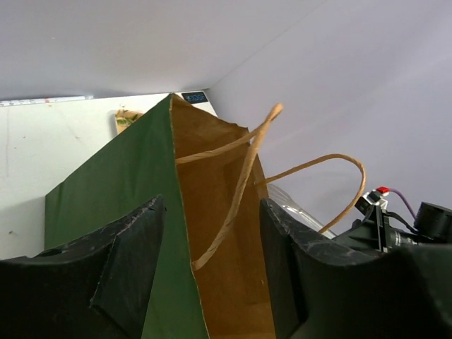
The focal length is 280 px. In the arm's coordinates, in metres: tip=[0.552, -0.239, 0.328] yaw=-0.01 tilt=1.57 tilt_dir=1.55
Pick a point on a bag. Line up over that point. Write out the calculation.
Bag: pixel (134, 169)
Spot straight below the gripper: (20, 300)
Offset right in the picture ≈ -0.008 m (as if seen from straight overhead; perspective puts the point's pixel right of the landing spot)
Offset up in the picture ≈ 0.066 m
Picture right, in the arm's axes = (cos(yaw), sin(yaw)) = (cos(-0.01), sin(-0.01)) = (1.000, -0.010)
Picture up, in the arm's axes = (-sin(yaw), cos(yaw)) = (0.010, 1.000)
Move = offset right · picture right + offset up · picture up = -0.008 · (1.000, -0.010) + 0.066 · (0.010, 1.000) = (-0.007, 0.066) m
Target = tip + move = (0.552, -0.239) + (-0.007, 0.066) = (0.545, -0.173) m
Length of the move = √((-0.007)² + 0.066²) = 0.066 m
Lined up before moving (within 0.02 m)? 0.066 ≥ 0.02, so no
